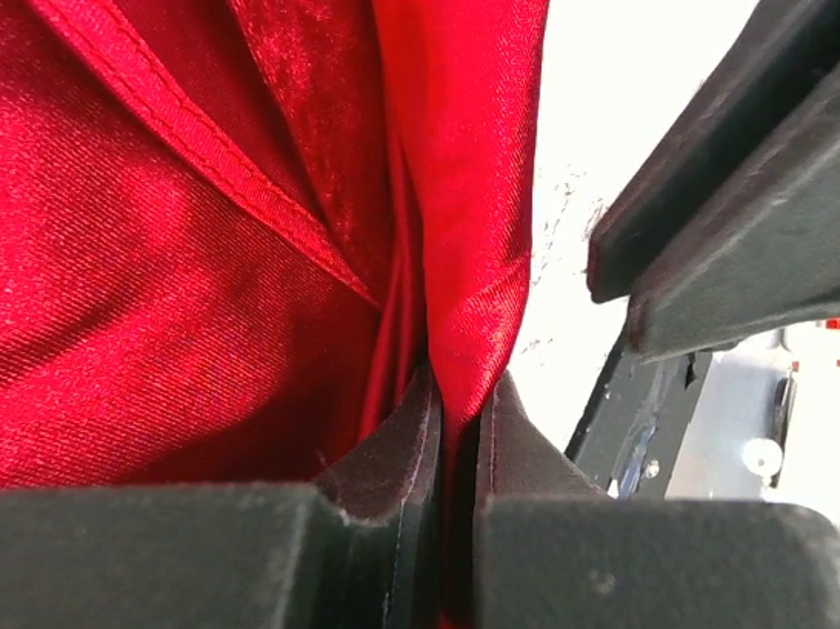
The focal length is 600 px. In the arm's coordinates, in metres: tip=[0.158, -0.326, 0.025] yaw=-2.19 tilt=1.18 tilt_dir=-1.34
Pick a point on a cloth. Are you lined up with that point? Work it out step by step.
Cloth: at (268, 128)
Where the gripper would land if lowered vertically: (425, 375)
Error right in the image: about -0.049 m
Error up in the image: about 0.055 m
Image right, in the arm's axes = (cos(yaw), sin(yaw)) = (cos(-2.19), sin(-2.19)) = (-0.580, -0.814)
Image up, in the arm's axes = (-sin(yaw), cos(yaw)) = (0.814, -0.580)
Move = error right * image right + error up * image up = -0.049 * (-0.580, -0.814) + 0.055 * (0.814, -0.580) = (0.073, 0.008) m
New position = tip + move = (0.158, -0.326) + (0.073, 0.008) = (0.231, -0.318) m
Length of the move = sqrt(0.073^2 + 0.008^2) = 0.073 m
Lined up (within 0.02 m)? 0.073 >= 0.02, so no
